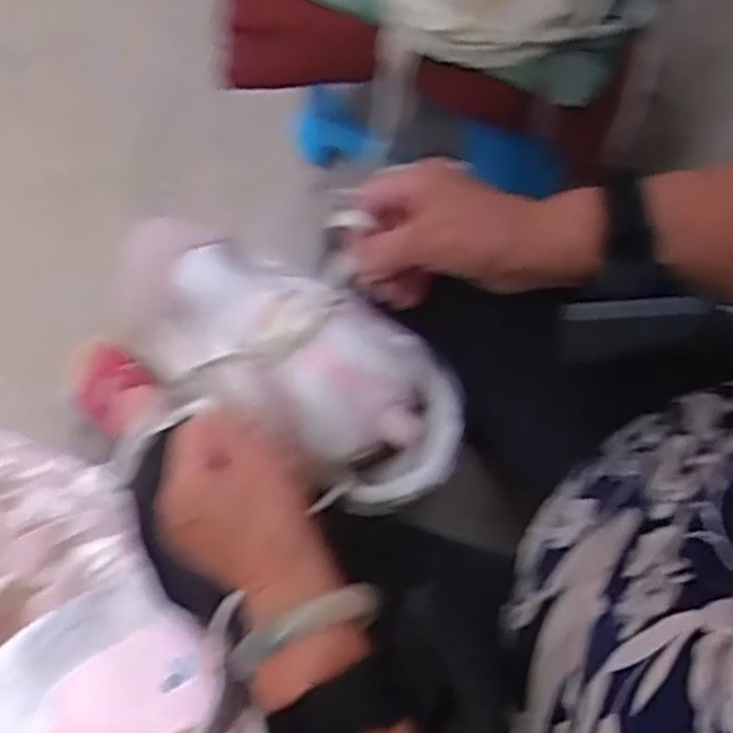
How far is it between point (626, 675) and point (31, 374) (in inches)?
31.97

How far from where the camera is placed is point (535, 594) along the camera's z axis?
41.1 cm

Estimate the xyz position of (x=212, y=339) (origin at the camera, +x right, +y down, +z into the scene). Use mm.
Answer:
(-97, -17, 496)

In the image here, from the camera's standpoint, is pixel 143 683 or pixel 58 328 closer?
pixel 143 683

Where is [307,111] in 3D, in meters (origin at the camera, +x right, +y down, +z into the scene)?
(-0.066, -0.284, 0.877)

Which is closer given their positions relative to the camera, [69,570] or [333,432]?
[333,432]

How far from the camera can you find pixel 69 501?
0.715 metres

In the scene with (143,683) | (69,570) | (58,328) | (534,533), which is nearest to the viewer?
(534,533)

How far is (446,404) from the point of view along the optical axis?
0.480 metres

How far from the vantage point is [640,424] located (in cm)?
43.8

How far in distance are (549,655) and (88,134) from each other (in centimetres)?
91.3

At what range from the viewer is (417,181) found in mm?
436

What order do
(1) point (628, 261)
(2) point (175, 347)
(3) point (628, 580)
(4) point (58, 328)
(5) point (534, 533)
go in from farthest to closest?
1. (4) point (58, 328)
2. (2) point (175, 347)
3. (5) point (534, 533)
4. (1) point (628, 261)
5. (3) point (628, 580)

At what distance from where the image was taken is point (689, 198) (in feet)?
1.246

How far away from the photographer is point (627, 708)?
28.9 centimetres

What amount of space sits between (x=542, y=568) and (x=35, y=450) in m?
0.509

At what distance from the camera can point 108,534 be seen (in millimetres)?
706

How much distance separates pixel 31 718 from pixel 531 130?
597 millimetres

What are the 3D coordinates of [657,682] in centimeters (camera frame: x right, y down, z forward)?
(10.3, 11.2, 28.0)

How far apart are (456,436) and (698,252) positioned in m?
0.171

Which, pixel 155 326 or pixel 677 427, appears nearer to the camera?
pixel 677 427

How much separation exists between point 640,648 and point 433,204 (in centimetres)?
24.1

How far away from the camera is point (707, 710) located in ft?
0.838
